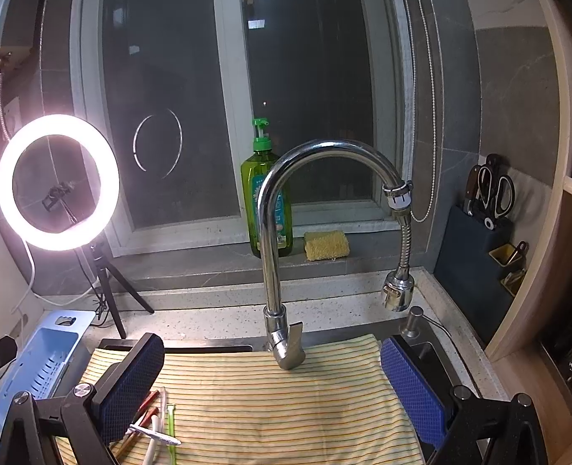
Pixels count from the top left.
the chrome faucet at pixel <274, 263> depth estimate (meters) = 0.338
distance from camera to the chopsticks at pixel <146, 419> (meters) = 0.258
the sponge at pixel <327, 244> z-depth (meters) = 0.539
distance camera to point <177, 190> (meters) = 0.576
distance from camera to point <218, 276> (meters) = 0.519
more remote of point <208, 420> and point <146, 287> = point <146, 287>
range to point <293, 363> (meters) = 0.346
